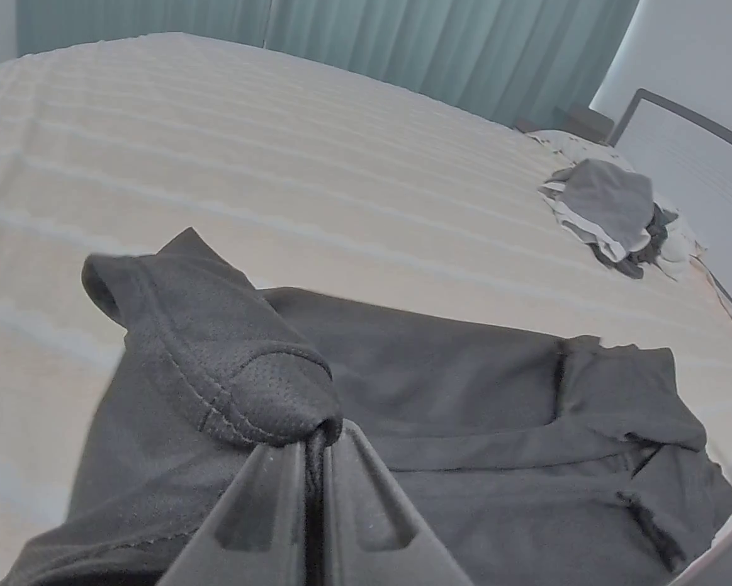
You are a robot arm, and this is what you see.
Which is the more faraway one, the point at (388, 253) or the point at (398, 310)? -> The point at (388, 253)
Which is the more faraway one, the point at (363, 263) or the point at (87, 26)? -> The point at (87, 26)
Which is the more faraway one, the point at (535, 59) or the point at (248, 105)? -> The point at (535, 59)
